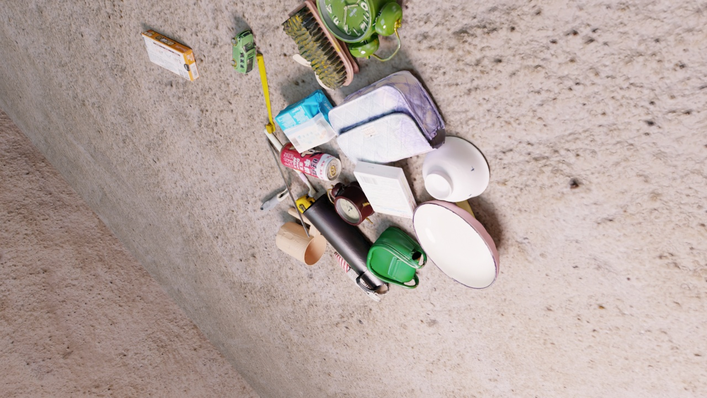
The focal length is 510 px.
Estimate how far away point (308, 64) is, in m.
0.865
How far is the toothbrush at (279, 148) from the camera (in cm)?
115.1
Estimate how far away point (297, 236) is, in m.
1.238
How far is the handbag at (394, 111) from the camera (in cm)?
85.1
